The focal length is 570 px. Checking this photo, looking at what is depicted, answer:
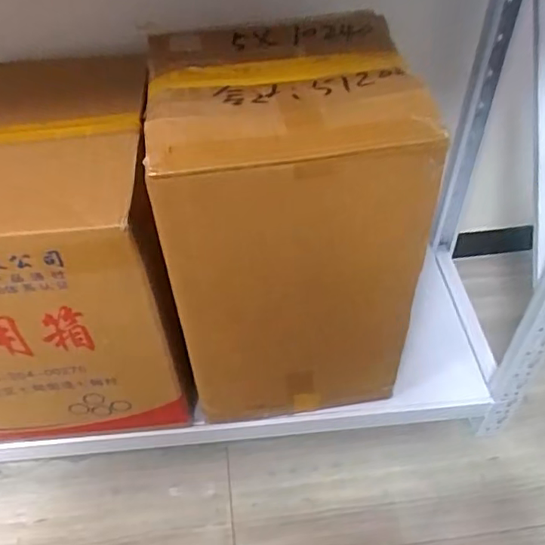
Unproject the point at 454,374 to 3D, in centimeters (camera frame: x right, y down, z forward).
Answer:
(31.5, 17.6, 98.0)

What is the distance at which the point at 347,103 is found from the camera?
609 millimetres

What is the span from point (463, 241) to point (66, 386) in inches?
37.02

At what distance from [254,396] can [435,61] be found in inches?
24.98

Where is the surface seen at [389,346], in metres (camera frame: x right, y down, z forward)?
(0.170, 0.108, 0.825)

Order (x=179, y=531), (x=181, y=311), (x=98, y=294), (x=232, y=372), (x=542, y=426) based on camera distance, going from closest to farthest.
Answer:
(x=98, y=294) → (x=181, y=311) → (x=232, y=372) → (x=179, y=531) → (x=542, y=426)

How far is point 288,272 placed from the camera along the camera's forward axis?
2.393 ft

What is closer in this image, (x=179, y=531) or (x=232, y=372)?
(x=232, y=372)

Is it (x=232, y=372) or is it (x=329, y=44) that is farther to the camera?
(x=232, y=372)

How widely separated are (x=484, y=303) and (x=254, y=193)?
0.908 meters

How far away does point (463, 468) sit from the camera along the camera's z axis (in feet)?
3.365

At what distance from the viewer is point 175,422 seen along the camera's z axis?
3.033 feet

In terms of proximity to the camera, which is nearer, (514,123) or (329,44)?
(329,44)

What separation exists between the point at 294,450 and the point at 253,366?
28.5 centimetres

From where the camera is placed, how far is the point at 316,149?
57.1 centimetres

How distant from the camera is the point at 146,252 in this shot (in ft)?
2.471

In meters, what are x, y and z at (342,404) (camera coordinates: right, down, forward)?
(0.119, 0.225, 0.961)

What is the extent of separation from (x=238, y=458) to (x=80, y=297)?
1.697 ft

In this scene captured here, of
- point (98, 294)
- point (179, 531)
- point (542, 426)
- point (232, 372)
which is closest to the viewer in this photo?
point (98, 294)

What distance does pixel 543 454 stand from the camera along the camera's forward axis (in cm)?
103.0

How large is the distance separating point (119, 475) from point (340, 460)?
406mm

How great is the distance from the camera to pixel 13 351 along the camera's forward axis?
2.432 ft

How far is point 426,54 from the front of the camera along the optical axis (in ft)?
3.098
